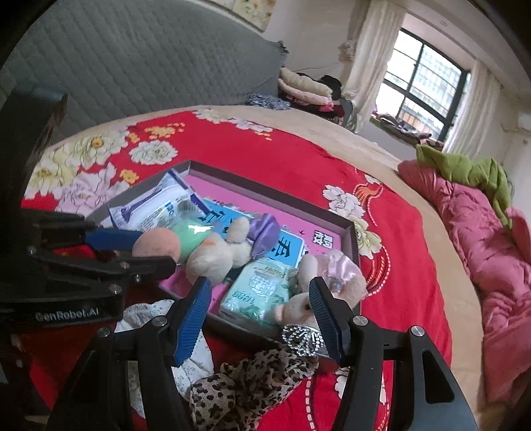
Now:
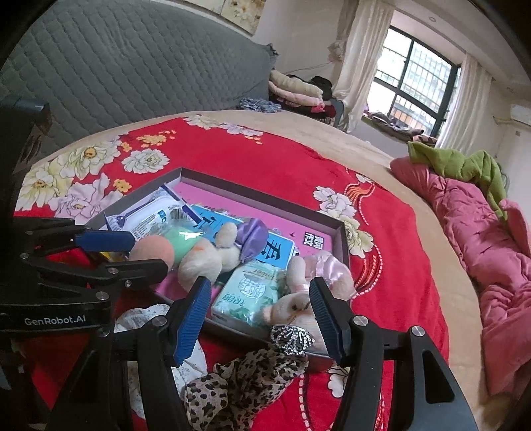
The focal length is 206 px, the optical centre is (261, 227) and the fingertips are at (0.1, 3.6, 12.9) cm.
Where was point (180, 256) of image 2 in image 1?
[188, 251]
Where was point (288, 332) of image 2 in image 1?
[300, 332]
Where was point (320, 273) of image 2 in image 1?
[333, 273]
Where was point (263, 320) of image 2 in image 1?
[274, 319]
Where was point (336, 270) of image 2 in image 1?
[349, 270]
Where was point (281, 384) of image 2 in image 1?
[289, 385]
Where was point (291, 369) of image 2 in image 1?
[301, 370]
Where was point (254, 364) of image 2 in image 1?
[264, 364]
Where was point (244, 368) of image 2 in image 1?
[253, 369]
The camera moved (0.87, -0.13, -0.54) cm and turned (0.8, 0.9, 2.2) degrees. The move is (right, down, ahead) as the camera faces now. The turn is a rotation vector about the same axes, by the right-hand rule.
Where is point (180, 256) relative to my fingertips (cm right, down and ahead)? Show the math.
In image 1: (188, 251)
Lens distortion: small
Without the rotation = (188, 251) rotated by (-0.8, -0.9, -2.2) degrees = (185, 257)
Disparity in x = 185 − 180 = 5 px, too small to triangulate
Depth by eye ≈ 18.9 cm
Right of the camera ≈ -8.0 cm
Down from the camera ≈ 2.9 cm
Offset = (right, down, depth) − fingertips = (-8.0, 2.9, 18.9) − (0.1, 3.6, 12.9) = (-8.1, -0.7, 6.0) cm
Would closing now pinch that exact spot? no
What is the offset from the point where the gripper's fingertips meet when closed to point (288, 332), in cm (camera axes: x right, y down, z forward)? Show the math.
In image 1: (300, 332)
Lens distortion: too large to triangulate
Depth by eye ≈ 12.8 cm
Right of the camera ≈ 1.8 cm
Down from the camera ≈ 7.2 cm
Offset = (right, down, depth) − fingertips = (1.8, 7.2, 12.8) − (0.1, 3.6, 12.9) = (1.7, 3.6, -0.1) cm
Would closing now pinch that exact spot? no
